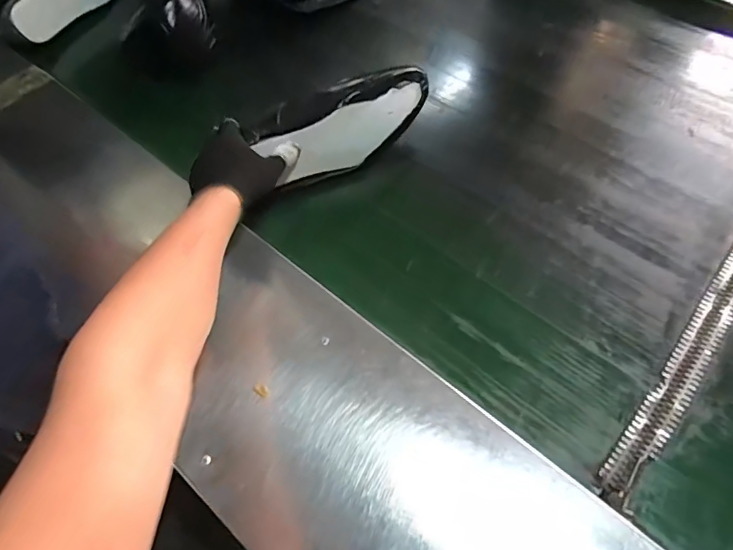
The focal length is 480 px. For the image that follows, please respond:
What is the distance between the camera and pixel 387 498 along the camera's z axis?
411 millimetres

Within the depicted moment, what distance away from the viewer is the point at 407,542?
1.292 ft

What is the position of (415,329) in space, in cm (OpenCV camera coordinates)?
(5.2, 5.7, 51.1)

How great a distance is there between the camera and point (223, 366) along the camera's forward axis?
464 millimetres

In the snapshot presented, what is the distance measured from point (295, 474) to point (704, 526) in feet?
1.167

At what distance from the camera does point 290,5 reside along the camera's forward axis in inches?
32.33

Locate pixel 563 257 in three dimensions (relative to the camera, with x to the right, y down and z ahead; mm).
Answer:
(224, -20, 561)

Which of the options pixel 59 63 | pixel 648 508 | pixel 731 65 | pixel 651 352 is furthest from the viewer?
pixel 59 63

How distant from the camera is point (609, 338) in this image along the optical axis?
0.511 meters

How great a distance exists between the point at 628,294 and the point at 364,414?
0.315 meters

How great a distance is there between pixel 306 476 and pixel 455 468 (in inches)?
5.12

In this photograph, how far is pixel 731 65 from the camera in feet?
2.436

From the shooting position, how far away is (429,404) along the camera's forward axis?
45.4 centimetres

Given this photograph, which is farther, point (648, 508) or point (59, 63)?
point (59, 63)

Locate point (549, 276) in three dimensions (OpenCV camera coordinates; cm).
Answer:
(20.5, 0.1, 55.1)

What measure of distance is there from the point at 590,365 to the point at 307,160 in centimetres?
39.3

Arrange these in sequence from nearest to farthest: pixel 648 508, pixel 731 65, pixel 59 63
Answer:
1. pixel 648 508
2. pixel 731 65
3. pixel 59 63

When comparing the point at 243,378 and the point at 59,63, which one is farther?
the point at 59,63

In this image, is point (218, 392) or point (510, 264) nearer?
point (218, 392)

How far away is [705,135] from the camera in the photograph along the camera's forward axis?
0.657 m

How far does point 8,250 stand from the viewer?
44.5cm

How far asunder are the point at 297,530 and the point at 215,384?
0.150 m

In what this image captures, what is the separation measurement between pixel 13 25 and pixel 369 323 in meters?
0.770
